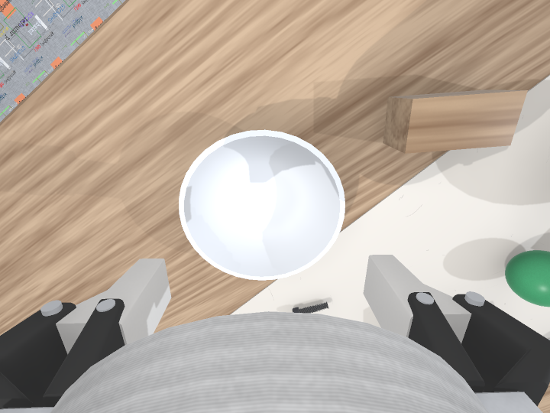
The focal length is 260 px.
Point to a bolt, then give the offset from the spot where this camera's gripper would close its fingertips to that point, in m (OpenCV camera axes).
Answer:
(311, 308), offset (0.033, 0.055, 0.106)

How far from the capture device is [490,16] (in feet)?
0.449

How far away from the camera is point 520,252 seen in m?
0.202

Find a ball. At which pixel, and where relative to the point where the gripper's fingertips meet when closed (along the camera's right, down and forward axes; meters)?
(530, 276), offset (0.180, 0.019, 0.073)

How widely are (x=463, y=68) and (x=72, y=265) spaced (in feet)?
0.956

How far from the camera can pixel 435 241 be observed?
7.67 inches

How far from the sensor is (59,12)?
810 mm

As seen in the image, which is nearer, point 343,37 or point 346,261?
point 343,37

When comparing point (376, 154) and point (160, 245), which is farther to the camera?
point (160, 245)

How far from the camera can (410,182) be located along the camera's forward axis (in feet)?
0.571

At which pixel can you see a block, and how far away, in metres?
[452,120], 0.130 metres

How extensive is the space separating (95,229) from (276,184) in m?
0.132

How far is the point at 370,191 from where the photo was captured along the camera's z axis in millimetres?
177

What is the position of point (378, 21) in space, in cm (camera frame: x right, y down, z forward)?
(5.5, -9.8, 13.6)

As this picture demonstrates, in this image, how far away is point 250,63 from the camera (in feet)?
0.466

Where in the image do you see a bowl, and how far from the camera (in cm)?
(261,205), 17.4 cm

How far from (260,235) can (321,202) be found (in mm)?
49

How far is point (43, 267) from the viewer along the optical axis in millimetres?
193

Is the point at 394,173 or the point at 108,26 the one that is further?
the point at 394,173

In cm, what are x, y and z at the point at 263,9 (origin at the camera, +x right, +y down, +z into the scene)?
(-0.6, -10.1, 13.2)

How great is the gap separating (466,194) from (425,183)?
0.106ft
